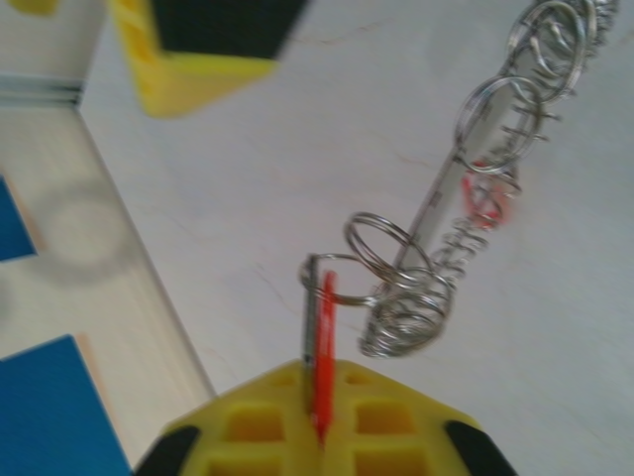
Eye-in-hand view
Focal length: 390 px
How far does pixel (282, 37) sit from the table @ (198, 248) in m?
Around 0.434 meters
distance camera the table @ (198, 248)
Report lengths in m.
Around 0.506 meters
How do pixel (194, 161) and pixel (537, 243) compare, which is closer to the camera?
Pixel (537, 243)
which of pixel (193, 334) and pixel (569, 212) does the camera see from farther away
Pixel (193, 334)
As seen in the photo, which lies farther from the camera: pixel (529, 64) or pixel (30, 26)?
Pixel (30, 26)
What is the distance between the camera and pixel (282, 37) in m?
Around 0.102 meters
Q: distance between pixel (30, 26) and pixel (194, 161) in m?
Around 0.340 meters
